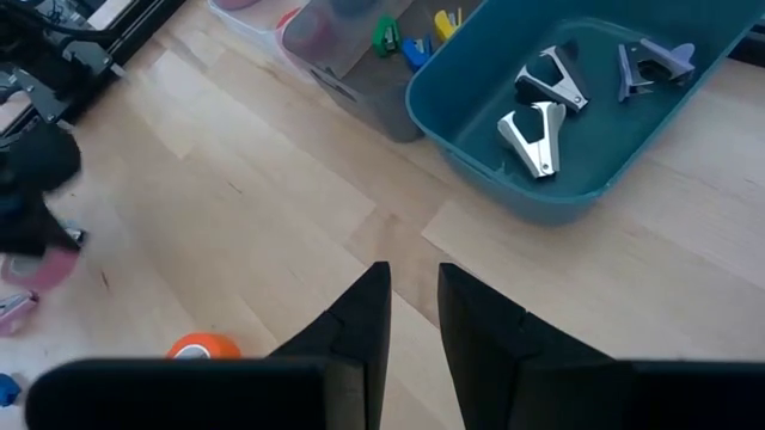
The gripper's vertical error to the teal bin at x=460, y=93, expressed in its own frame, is 4 centimeters up.
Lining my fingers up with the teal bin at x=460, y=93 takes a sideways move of 5 centimeters right.
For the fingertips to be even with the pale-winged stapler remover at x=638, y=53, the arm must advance 22 centimeters.
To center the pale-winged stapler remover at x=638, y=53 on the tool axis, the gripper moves 18 centimeters right and 7 centimeters up.
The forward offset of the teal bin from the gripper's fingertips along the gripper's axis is 22 centimeters.
